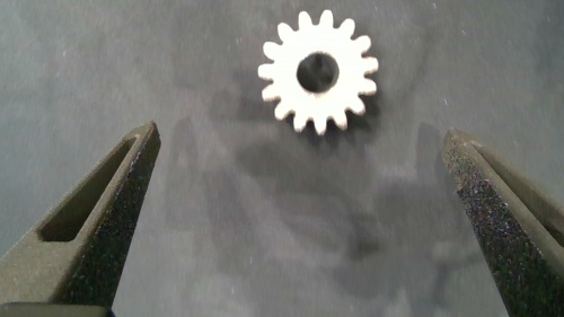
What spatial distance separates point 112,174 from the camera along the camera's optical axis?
3.81 inches

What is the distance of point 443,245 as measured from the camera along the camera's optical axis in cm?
16.9

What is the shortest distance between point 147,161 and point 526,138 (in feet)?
0.500

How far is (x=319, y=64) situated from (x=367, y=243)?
8.3 cm

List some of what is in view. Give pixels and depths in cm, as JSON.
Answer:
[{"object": "small gear", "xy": [317, 71], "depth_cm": 14.9}]

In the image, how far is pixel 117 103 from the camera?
6.17 inches

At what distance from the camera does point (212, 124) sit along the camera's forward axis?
158 mm

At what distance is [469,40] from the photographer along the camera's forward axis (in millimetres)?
148

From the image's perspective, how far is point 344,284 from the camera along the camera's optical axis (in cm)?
17.5

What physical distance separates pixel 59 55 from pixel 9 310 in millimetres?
127

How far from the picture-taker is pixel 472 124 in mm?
156

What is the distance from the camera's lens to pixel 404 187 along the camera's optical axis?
0.163 metres

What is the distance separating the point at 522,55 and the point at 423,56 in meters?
0.040

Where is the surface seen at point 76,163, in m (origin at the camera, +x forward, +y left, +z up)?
(0.163, 0.094, -0.002)

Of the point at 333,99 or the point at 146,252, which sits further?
the point at 146,252

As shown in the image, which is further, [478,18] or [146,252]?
[146,252]

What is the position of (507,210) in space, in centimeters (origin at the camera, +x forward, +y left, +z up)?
(9.0, -5.4, -1.2)
